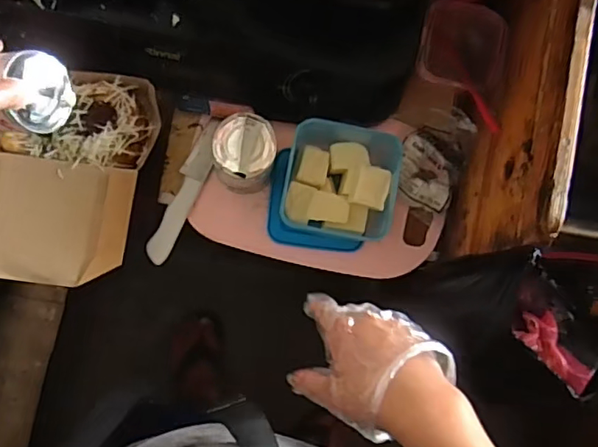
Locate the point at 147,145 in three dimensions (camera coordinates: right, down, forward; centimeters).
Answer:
(-18.4, -9.4, 67.0)

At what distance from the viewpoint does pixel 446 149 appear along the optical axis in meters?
0.707

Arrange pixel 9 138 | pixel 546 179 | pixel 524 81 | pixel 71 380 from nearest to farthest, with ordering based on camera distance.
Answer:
pixel 546 179 → pixel 524 81 → pixel 9 138 → pixel 71 380

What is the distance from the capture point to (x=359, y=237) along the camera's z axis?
69.8 centimetres

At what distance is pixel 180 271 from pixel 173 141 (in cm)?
74.8

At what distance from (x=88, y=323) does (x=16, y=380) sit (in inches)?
9.20

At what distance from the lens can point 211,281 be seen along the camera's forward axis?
1432 millimetres

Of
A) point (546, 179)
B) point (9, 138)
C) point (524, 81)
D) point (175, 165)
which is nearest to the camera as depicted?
point (546, 179)

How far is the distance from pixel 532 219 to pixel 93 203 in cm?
46.3

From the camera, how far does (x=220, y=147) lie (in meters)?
0.620

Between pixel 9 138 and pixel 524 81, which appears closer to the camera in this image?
pixel 524 81

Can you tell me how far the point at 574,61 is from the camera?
0.500 m

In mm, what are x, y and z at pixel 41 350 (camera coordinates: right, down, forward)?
(-548, 270, 1173)

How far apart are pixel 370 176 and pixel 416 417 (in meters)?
0.324

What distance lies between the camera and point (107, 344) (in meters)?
1.379

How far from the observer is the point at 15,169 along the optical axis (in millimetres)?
626

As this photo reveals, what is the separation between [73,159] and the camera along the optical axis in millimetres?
646

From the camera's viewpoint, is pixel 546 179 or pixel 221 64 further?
pixel 221 64

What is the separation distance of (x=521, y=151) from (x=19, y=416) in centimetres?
109.1

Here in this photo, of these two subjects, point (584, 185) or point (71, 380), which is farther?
point (71, 380)

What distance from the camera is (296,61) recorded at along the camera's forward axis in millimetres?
722

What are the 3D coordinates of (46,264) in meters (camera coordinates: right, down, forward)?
(-0.285, 0.046, 0.622)

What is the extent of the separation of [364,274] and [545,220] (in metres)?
0.276
